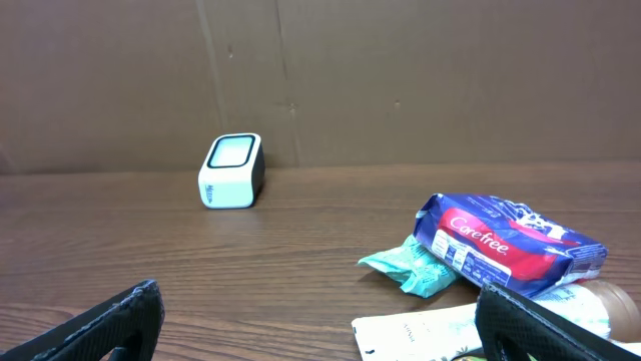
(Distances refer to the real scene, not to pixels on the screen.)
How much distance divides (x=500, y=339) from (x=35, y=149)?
39.91 inches

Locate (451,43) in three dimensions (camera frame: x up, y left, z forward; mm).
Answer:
(221, -218, 528)

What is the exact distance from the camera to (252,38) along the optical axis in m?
0.579

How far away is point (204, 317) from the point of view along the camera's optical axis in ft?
1.089

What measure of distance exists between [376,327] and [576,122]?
0.523 m

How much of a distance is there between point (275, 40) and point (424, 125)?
0.307 meters

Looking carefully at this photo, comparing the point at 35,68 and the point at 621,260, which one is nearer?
the point at 621,260

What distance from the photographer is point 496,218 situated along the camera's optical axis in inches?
11.29

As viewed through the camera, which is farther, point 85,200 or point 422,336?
point 85,200

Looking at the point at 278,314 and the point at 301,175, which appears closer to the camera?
the point at 278,314

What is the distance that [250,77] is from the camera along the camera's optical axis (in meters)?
0.610

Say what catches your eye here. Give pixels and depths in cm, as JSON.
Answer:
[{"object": "brown cardboard wall", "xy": [402, 69], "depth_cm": 55.8}, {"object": "Carefree pack", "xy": [501, 246], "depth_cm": 26.7}]

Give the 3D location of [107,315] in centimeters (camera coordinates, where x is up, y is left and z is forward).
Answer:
(-3.0, 4.7, 7.2)

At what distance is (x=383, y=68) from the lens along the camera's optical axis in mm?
562

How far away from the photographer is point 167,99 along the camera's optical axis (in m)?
0.659

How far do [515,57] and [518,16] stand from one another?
6.0 cm

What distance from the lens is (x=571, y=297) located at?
0.249m

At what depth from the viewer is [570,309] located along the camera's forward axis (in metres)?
0.242
